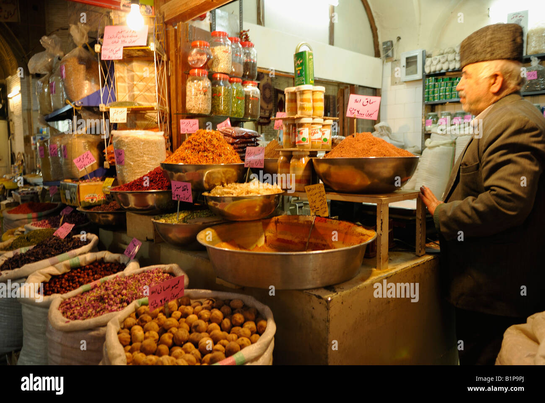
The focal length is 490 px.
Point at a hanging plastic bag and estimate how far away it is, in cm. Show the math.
Position in the image: (79, 67)
Edges: (79, 23), (80, 99)
Span in pixels = sqrt((80 - 79)^2 + (99 - 23)^2) = 76 px
Actual span: about 46.6 cm
Distance from the camera = focal length * actual span / span in pixels = 490 * 46.6 / 76 = 300.4 cm
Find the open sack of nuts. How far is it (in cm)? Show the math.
Position in the image: (193, 332)
Edges: (107, 337), (275, 327)
Span in pixels = sqrt((275 - 107)^2 + (337 - 327)^2) = 168 px
Actual span: about 49.8 cm
Distance from the camera = focal length * actual span / span in pixels = 490 * 49.8 / 168 = 145.2 cm
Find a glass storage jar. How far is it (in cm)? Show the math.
Position in the image: (198, 92)
Edges: (197, 69), (199, 113)
Span in pixels = sqrt((199 - 197)^2 + (113 - 69)^2) = 44 px
Actual span: about 24.5 cm
Distance from the camera = focal length * actual span / span in pixels = 490 * 24.5 / 44 = 272.8 cm
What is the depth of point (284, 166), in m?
1.887
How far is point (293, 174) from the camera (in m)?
1.859
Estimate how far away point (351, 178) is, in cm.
168.7
